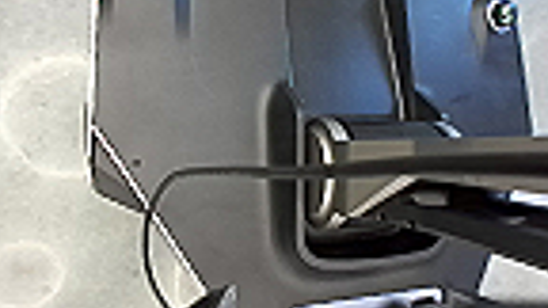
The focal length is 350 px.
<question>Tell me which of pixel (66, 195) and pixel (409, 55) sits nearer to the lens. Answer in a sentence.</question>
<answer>Of pixel (66, 195) and pixel (409, 55), the camera is closer to pixel (409, 55).</answer>
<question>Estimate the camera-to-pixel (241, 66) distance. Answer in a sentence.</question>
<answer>The distance between the lens and pixel (241, 66) is 16.5 inches.</answer>
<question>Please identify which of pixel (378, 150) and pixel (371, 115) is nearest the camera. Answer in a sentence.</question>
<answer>Between pixel (378, 150) and pixel (371, 115), the one closer to the camera is pixel (378, 150).</answer>
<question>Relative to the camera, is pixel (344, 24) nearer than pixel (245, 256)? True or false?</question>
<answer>false</answer>
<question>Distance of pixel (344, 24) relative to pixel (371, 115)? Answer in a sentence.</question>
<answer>A string stretched from pixel (371, 115) to pixel (344, 24) would measure 5.7 inches.</answer>
